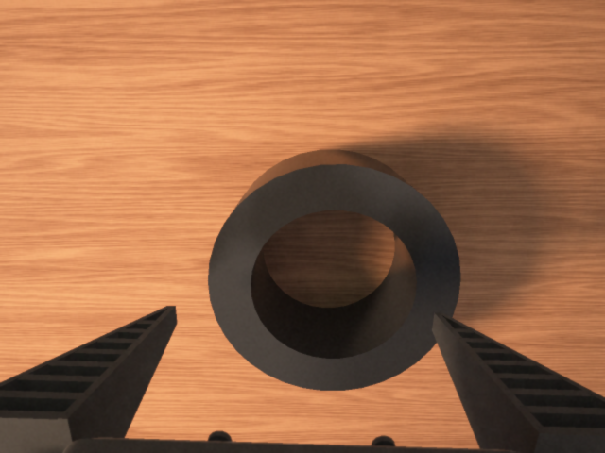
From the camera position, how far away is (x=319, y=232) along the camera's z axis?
0.218 meters

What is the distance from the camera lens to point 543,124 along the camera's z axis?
19.6 cm

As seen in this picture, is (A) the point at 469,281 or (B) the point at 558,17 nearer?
(B) the point at 558,17

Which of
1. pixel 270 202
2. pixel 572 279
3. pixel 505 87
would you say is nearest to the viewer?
pixel 270 202

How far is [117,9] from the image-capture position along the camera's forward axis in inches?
7.23

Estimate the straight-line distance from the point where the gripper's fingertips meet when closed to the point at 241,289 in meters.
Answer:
0.037

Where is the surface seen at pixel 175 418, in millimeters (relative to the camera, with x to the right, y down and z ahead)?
(-88, 133, 263)

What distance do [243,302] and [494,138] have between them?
153 millimetres

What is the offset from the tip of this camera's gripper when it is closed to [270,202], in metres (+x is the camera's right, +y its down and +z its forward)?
(-0.014, -0.048, 0.008)

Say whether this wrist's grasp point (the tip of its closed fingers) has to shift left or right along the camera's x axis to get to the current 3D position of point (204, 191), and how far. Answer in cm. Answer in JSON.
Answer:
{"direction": "left", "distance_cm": 5.5}

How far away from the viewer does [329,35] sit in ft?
0.607

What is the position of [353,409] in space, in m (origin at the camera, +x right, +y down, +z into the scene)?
(0.034, 0.123, 0.257)

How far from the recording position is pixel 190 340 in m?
0.243

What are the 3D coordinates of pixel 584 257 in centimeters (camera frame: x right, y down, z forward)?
(16.2, 1.8, 21.9)

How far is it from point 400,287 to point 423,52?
0.118m

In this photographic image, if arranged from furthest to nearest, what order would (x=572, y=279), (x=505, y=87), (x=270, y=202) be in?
(x=572, y=279) > (x=505, y=87) > (x=270, y=202)

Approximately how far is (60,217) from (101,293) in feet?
0.167

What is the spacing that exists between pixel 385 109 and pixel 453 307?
103mm

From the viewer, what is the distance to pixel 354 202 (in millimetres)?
162

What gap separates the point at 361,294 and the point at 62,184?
0.181 metres

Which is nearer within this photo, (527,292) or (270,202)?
(270,202)

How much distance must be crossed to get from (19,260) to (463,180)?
10.25 inches

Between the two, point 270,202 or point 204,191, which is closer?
point 270,202

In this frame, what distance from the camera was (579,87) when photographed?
190 mm

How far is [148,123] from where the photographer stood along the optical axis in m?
0.200

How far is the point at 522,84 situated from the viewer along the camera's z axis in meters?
0.190
